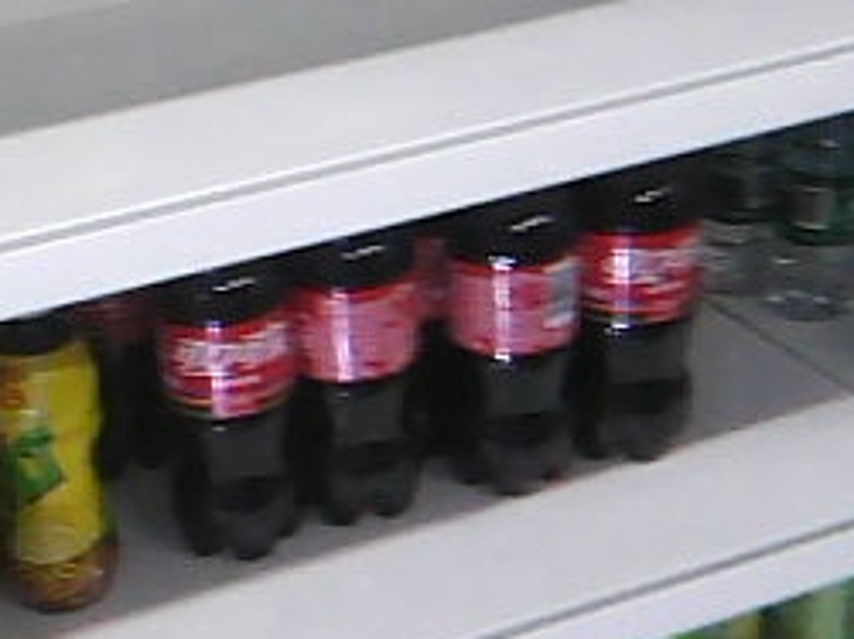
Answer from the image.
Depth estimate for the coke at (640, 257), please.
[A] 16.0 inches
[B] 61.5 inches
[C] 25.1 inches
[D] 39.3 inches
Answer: D
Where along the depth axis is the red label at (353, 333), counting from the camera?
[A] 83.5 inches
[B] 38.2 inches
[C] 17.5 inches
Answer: B
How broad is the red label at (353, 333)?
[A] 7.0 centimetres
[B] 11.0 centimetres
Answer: A
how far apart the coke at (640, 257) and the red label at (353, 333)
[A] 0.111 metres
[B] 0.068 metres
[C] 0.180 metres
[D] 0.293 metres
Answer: C
